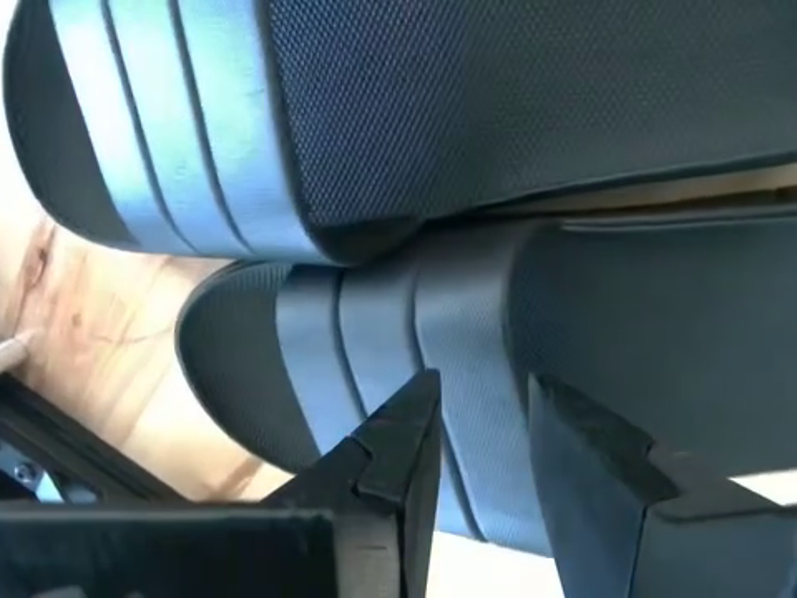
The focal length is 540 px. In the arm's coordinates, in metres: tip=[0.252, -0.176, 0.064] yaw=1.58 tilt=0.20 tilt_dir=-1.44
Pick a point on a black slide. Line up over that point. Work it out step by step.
Black slide: pixel (409, 334)
Spot straight below the gripper: (503, 357)
Error right in the picture ≈ -0.024 m
Error up in the picture ≈ 0.002 m
Picture right, in the arm's axes = (cos(yaw), sin(yaw)) = (cos(1.58), sin(1.58)) = (-0.009, 1.000)
Picture up, in the arm's axes = (-sin(yaw), cos(yaw)) = (-1.000, -0.009)
Move = error right × picture right + error up × picture up = -0.024 × (-0.009, 1.000) + 0.002 × (-1.000, -0.009) = (-0.002, -0.024) m
Goal = tip + move = (0.252, -0.176) + (-0.002, -0.024) = (0.250, -0.200) m
Length of the move = √((-0.002)² + (-0.024)²) = 0.024 m
Lined up to begin with (within 0.02 m)? 0.024 ≥ 0.02, so no
